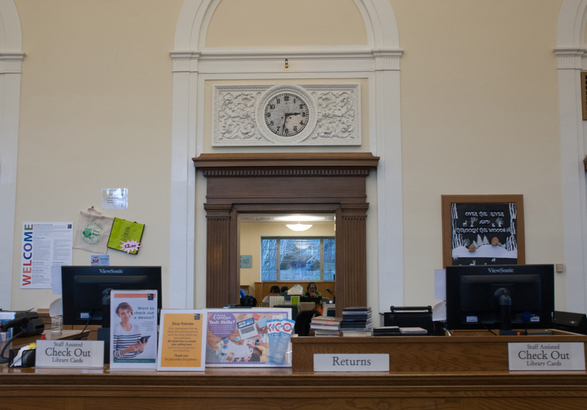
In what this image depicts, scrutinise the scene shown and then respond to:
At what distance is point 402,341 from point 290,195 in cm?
280

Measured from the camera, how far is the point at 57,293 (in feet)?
10.2

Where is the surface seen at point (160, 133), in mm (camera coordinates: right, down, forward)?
(-1351, -724, 5109)

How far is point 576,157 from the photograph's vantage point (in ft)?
16.2

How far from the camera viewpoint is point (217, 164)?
4.96 meters

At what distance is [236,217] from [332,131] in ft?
4.27

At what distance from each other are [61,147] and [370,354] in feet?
13.4

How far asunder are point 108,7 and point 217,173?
2.12 metres

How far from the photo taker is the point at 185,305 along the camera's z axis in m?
4.94

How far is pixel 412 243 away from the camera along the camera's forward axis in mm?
4930

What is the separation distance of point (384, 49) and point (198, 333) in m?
3.69

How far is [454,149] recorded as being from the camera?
16.4 ft

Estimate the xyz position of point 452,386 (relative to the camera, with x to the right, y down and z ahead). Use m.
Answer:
(0.73, 0.83, 2.29)

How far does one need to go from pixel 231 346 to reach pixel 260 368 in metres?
0.18

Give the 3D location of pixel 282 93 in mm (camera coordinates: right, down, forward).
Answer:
(-115, -1148, 5156)

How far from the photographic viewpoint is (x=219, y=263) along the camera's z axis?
16.3 feet

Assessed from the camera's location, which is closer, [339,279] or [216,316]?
[216,316]

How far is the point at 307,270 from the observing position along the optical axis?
11.1 m

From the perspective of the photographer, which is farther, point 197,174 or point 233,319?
point 197,174

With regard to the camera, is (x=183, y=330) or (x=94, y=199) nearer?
(x=183, y=330)

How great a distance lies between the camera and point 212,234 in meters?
5.00
